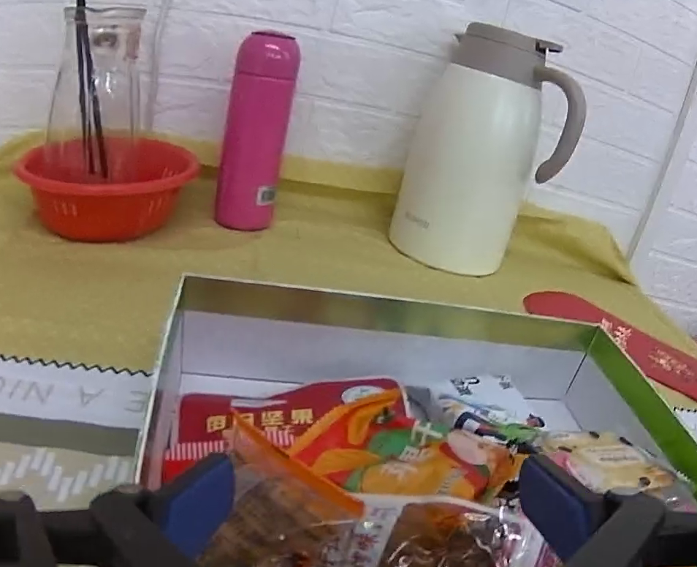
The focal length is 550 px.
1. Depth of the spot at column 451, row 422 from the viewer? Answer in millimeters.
approx. 287 mm
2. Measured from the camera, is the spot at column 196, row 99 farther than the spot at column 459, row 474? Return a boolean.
true
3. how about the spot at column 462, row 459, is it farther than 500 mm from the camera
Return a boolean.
false
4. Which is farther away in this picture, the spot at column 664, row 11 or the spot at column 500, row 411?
the spot at column 664, row 11
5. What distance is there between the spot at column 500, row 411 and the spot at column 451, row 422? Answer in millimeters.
approx. 35 mm
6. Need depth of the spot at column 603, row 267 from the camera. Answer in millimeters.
approx. 680 mm
